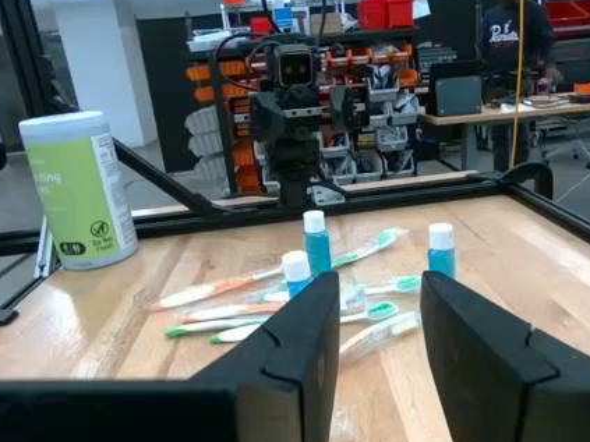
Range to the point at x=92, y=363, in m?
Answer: 0.438m
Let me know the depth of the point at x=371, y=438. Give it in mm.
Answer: 303mm
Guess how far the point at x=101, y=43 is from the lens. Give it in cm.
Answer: 527.2cm
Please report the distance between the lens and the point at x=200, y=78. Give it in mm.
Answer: 2633mm
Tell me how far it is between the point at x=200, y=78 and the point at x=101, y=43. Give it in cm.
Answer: 333.6cm
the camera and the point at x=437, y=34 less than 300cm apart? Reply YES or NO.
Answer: NO
